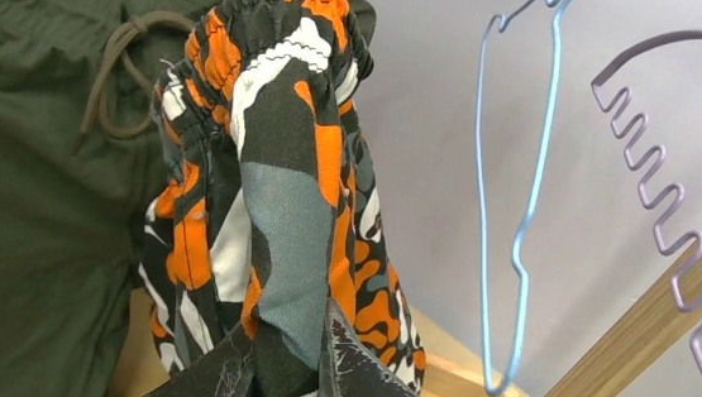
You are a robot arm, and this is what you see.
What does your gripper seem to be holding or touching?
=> A camouflage-patterned garment
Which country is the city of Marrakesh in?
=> Morocco
Would pixel [238, 349] be more than 2 inches from the camera in this shot? Write 1 for yes and 0 for no.
=> 1
Could you estimate how far pixel [412, 266] is from the camera?
=> About 31.7 inches
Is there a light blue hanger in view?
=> Yes, there is.
How far into the scene is the cloth at [290, 164], counting from the camera?
=> About 4.0 inches
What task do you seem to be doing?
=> I seem to be handling clothes at a rack, perhaps hanging them up or taking them down.
What is the depth value of pixel [219, 120]?
=> About 5.2 inches
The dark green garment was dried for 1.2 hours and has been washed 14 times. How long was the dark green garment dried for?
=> The dark green garment was dried for 1.2 hours.
